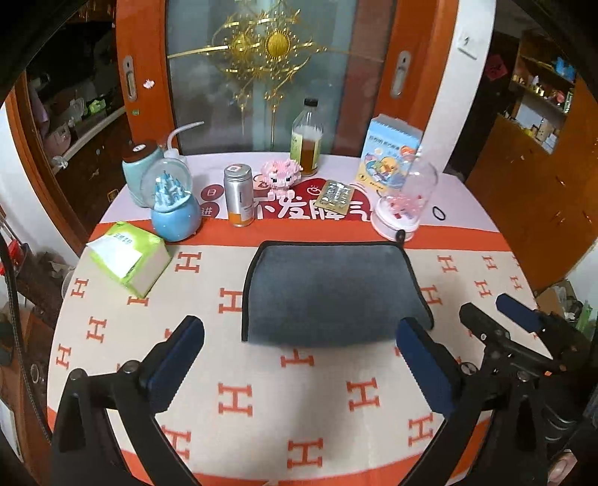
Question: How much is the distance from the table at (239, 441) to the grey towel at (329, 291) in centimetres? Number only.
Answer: 25.9

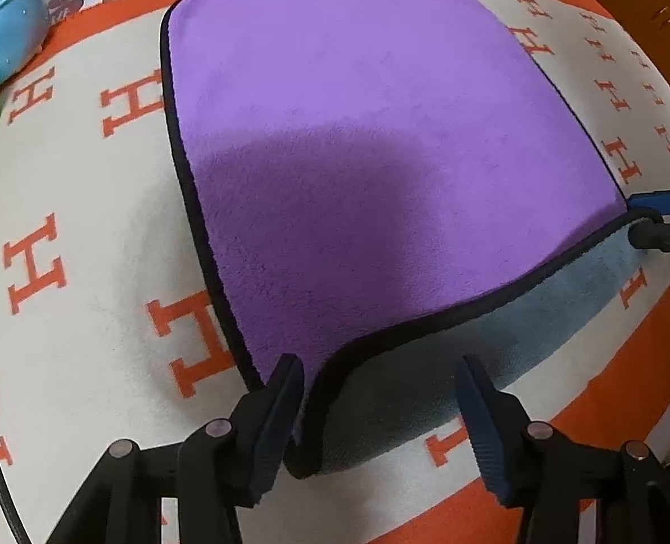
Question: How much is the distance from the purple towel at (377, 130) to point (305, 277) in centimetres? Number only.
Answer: 9.0

